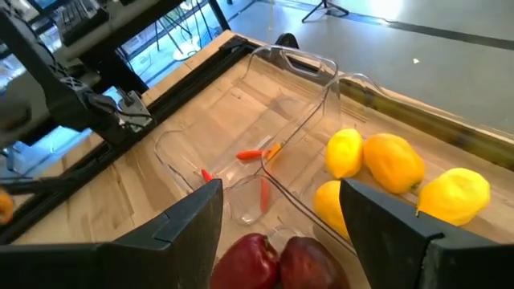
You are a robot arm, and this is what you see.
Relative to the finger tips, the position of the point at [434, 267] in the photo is lower.
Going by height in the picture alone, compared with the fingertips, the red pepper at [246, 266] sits lower.
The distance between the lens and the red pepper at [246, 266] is 26.8 centimetres.
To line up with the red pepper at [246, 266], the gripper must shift left.
